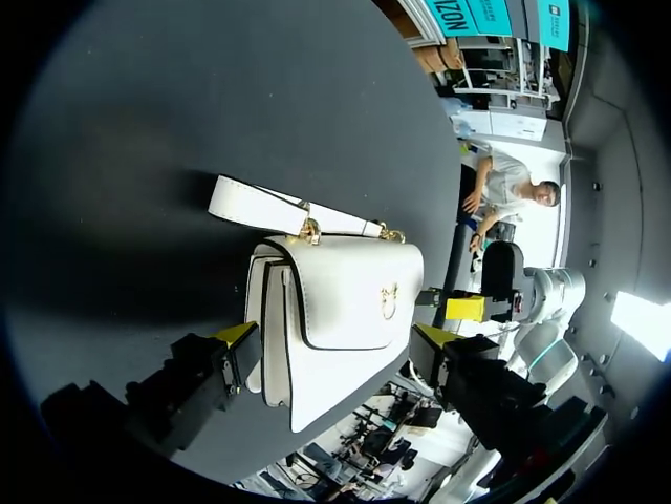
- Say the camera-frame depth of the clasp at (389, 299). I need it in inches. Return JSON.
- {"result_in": 7}
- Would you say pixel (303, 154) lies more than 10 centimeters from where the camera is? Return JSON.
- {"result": true}
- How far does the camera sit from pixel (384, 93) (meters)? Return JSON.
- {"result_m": 0.22}
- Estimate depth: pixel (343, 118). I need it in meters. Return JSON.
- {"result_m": 0.18}
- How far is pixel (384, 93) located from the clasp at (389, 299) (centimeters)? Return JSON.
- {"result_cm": 24}
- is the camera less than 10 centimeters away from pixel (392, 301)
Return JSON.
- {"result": false}
